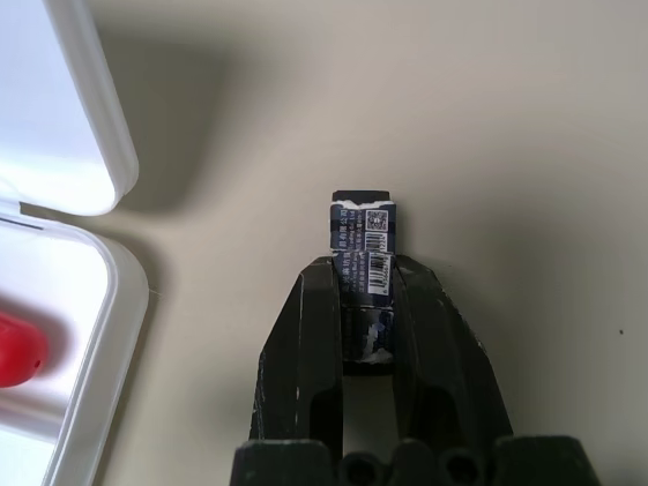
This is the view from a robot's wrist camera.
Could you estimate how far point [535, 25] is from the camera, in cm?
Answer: Roughly 12 centimeters.
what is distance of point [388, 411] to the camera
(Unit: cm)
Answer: Estimated at 11 centimeters.
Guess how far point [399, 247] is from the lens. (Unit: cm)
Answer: Depth: 12 centimeters.
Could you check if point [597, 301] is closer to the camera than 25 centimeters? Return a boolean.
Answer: true
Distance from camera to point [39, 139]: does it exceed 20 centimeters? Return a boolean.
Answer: false
